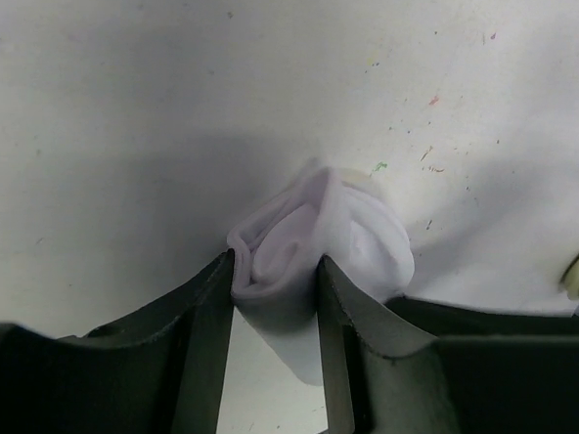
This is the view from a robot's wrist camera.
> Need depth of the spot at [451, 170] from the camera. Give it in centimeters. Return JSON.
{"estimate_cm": 21}
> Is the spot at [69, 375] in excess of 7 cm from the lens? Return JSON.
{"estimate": false}
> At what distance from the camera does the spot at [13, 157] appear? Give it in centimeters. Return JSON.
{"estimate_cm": 10}
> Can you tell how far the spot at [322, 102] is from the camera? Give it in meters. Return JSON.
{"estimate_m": 0.14}
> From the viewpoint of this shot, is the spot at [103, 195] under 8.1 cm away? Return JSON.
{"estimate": false}
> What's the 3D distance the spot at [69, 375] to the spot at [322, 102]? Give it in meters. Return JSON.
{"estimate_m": 0.12}
